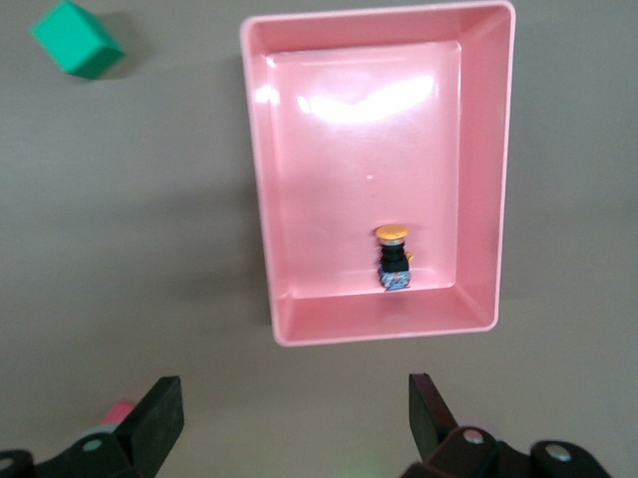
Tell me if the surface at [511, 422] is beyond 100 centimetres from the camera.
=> no
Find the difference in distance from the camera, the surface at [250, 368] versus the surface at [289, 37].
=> 16 centimetres
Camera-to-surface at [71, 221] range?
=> 48 centimetres
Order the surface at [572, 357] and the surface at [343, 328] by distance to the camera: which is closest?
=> the surface at [343, 328]
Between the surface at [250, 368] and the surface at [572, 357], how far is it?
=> 46 centimetres
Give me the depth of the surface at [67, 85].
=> 43 centimetres
